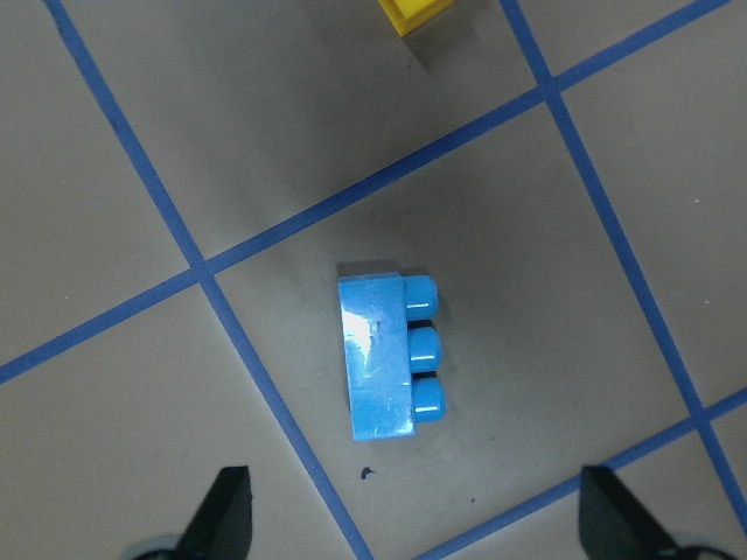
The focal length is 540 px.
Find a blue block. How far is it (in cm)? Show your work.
Location: (385, 350)
Opposite edges: (386, 273), (401, 436)
Size in the image = sqrt((401 - 386)**2 + (436 - 273)**2) = 164 px
True size ~ 9.7 cm
Distance = focal length * true size / size in the image = 540 * 9.7 / 164 = 31.9 cm
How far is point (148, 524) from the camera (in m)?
0.350
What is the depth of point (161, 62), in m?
0.313
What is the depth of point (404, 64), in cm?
31.9
